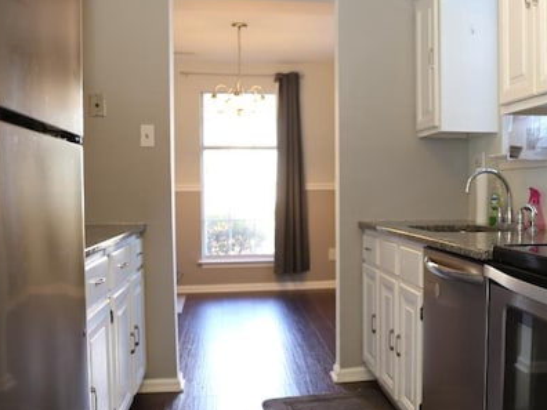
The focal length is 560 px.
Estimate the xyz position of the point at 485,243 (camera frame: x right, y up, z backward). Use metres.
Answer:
(0.67, -0.12, -1.72)

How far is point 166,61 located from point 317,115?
3.11m

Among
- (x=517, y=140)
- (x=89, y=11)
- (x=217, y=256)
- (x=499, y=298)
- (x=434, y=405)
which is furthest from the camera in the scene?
(x=217, y=256)

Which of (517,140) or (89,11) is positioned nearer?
(517,140)

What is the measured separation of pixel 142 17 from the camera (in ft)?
9.65

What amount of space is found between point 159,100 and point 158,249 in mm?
755

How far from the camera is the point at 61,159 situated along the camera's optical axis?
115 cm

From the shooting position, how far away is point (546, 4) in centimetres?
175

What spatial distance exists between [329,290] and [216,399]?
3058 mm

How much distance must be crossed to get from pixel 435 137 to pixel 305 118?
298cm

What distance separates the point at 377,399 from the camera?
272cm

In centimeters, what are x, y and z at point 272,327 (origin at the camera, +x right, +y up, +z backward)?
(0, -94, -429)

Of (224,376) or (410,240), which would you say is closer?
(410,240)

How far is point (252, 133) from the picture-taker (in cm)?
604

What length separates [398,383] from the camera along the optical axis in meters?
2.39

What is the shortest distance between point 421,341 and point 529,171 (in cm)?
94

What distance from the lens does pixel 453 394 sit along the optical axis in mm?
1756

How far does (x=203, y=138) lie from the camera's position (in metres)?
5.99

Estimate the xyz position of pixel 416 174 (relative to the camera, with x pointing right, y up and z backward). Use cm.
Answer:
(79, 17, -304)

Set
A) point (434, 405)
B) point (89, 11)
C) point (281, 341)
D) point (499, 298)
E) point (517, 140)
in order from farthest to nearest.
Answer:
point (281, 341) > point (89, 11) > point (517, 140) > point (434, 405) > point (499, 298)

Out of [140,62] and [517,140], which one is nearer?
[517,140]

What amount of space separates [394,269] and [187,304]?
3208 millimetres

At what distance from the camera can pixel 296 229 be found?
19.0 feet
